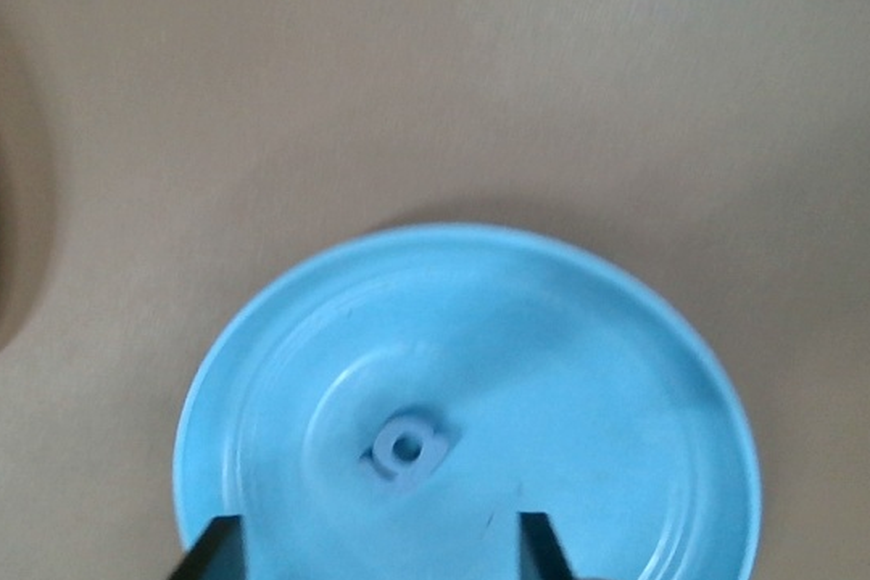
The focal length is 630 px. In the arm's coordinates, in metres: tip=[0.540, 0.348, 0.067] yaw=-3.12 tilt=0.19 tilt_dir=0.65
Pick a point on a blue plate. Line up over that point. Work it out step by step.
Blue plate: at (437, 381)
Going straight down, the gripper lands at: (414, 440)
Error right in the image ≈ 0.008 m
Error up in the image ≈ 0.022 m
Image right, in the arm's axes = (cos(yaw), sin(yaw)) = (cos(-3.12), sin(-3.12)) = (-1.000, -0.022)
Image up, in the arm's axes = (-sin(yaw), cos(yaw)) = (0.022, -1.000)
Move = error right * image right + error up * image up = 0.008 * (-1.000, -0.022) + 0.022 * (0.022, -1.000) = (-0.008, -0.022) m
Target = tip + move = (0.540, 0.348) + (-0.008, -0.022) = (0.532, 0.326) m
Distance to move = sqrt((-0.008)^2 + (-0.022)^2) = 0.023 m
Lined up before moving (within 0.02 m)? 0.023 >= 0.02, so no
